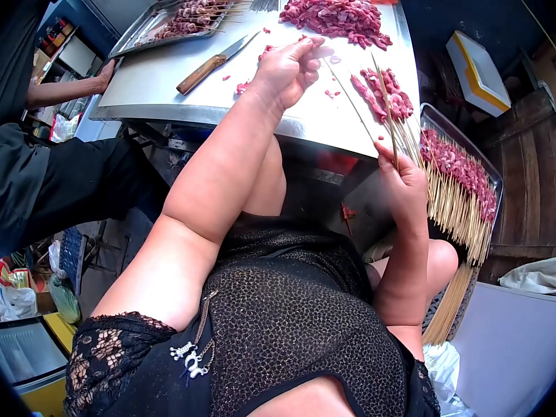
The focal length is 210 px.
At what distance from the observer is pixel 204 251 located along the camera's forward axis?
0.249m

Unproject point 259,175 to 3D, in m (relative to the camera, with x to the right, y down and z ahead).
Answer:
(-0.025, -0.046, 0.295)

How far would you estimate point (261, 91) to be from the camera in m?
0.230

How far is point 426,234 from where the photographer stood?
253mm

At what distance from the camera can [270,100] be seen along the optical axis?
24.1 centimetres

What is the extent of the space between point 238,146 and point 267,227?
6.99 inches

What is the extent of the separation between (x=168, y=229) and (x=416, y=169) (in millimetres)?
326

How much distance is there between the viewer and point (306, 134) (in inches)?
13.19

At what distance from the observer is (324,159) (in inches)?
28.20

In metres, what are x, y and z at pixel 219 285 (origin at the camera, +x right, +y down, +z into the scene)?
(-0.066, 0.086, 0.224)

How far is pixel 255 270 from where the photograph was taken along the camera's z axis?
249 mm

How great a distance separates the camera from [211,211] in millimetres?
248

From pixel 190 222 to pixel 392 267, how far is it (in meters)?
0.304

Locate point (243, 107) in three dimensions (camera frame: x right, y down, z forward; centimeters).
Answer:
(-4.3, -12.2, 23.5)

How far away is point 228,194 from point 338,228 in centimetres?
65.1

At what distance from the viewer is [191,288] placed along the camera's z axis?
0.633ft

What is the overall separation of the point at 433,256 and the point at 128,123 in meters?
1.004

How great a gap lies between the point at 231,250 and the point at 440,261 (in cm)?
39.0
